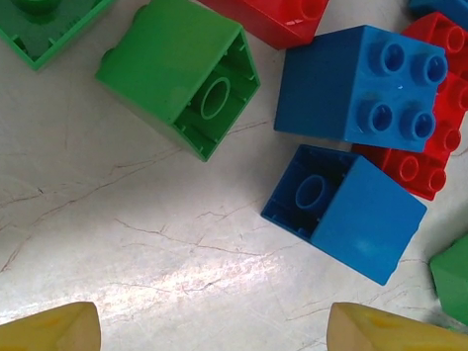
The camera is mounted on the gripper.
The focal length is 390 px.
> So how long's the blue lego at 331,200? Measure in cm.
approx. 4.9 cm
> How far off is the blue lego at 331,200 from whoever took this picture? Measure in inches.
approx. 4.7 in
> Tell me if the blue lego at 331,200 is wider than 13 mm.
yes
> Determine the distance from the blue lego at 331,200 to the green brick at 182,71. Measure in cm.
approx. 5.9 cm
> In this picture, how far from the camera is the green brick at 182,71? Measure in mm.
approx. 97 mm
